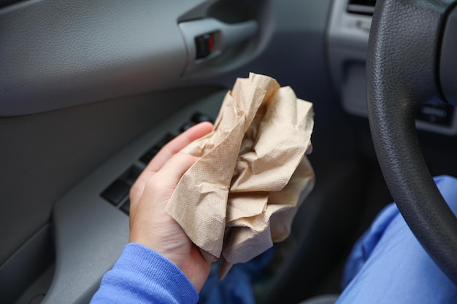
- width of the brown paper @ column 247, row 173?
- Approx. 12.6cm.
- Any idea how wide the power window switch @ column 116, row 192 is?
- Approx. 2.3cm.
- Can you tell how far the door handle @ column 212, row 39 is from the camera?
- Approx. 86.6cm.
